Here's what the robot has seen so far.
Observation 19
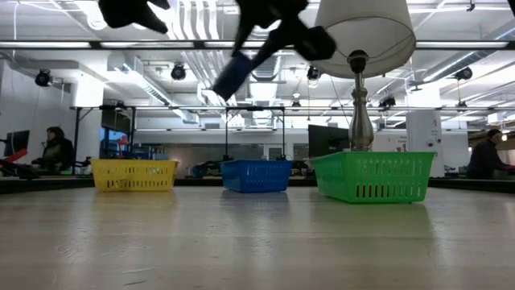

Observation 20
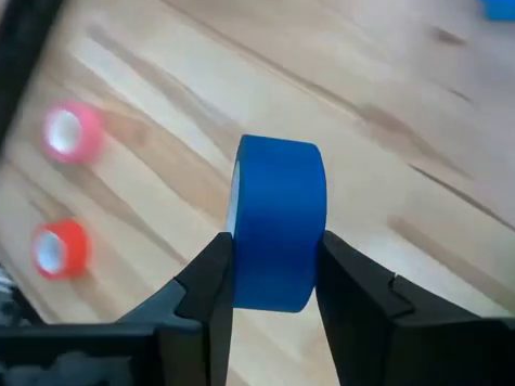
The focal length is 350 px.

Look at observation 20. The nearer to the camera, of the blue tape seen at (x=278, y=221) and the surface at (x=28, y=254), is the blue tape seen at (x=278, y=221).
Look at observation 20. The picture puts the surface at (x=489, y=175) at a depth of 23.1 centimeters.
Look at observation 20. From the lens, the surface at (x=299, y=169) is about 10.4 centimeters away.
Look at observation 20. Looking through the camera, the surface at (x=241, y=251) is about 9.8 centimeters away.
